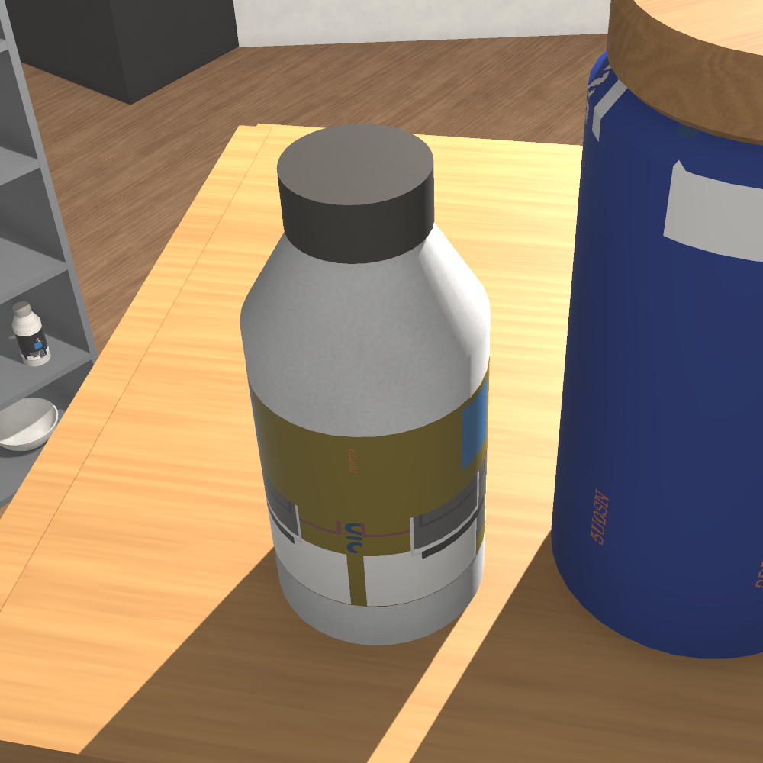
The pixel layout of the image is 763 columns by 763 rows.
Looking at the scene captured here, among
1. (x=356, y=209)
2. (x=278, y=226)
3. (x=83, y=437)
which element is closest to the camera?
(x=356, y=209)

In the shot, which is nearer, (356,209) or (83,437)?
(356,209)

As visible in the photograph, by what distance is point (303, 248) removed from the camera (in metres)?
0.221

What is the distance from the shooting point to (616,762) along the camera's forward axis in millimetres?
253

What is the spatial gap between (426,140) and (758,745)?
27.7 cm

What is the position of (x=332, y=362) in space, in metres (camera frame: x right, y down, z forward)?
(-0.010, -0.004, 0.225)

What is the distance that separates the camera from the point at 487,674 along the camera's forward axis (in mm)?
271

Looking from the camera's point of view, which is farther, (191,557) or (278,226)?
(278,226)

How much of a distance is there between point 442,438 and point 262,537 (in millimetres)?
85

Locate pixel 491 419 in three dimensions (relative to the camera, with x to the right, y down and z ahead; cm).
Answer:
(3.2, 1.1, 33.6)

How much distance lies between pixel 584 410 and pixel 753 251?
0.061 meters

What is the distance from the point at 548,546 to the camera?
29.9 centimetres

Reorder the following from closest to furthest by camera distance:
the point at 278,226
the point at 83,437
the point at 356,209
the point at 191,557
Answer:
the point at 356,209 → the point at 191,557 → the point at 83,437 → the point at 278,226

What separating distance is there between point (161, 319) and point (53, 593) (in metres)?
0.112

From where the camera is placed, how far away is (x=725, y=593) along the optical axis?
24.9 centimetres

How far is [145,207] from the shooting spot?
286.7 cm

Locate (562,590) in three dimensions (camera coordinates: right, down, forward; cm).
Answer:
(4.5, 5.2, 28.9)

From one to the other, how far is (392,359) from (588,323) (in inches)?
1.58

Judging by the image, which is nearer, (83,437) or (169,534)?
(169,534)

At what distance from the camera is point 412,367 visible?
0.226 metres

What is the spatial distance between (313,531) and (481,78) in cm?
319.5

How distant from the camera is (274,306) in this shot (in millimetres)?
230

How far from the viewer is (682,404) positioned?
0.219 m
